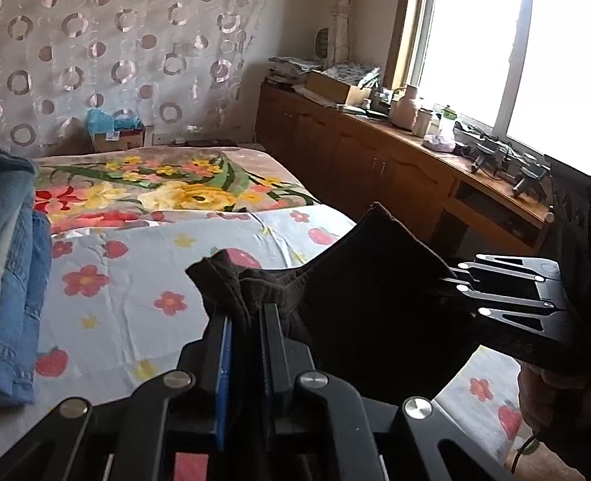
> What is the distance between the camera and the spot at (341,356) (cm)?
18.0cm from the camera.
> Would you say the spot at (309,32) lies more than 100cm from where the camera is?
Yep.
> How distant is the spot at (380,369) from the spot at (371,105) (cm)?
Looks like 192.5cm.
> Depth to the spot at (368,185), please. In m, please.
About 1.661m.
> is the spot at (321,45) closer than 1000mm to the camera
Nope.
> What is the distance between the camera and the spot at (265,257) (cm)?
I'd estimate 43.9cm.
